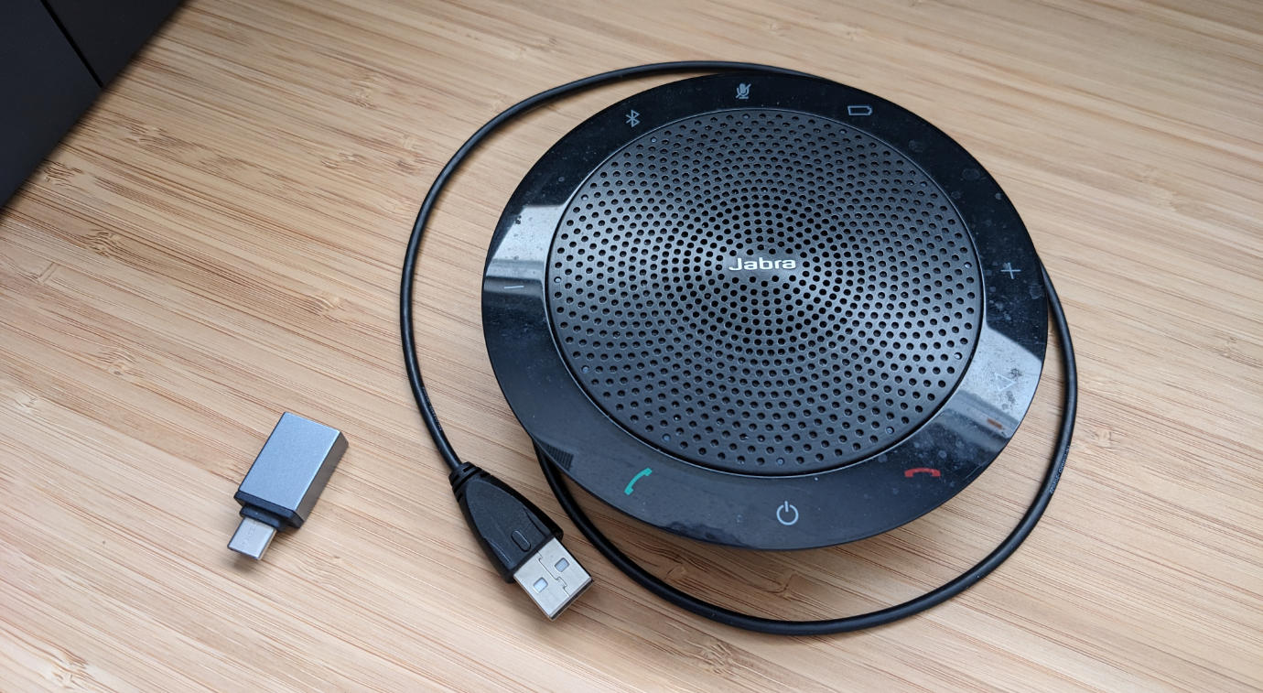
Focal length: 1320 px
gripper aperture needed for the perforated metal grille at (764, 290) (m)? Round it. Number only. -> 0.09
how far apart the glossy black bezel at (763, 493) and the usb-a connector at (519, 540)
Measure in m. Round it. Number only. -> 0.06
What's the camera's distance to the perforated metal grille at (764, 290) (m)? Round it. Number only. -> 0.28
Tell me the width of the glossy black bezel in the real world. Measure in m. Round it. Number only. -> 0.12
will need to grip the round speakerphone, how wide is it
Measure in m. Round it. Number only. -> 0.12
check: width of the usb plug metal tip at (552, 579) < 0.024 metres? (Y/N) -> Y.
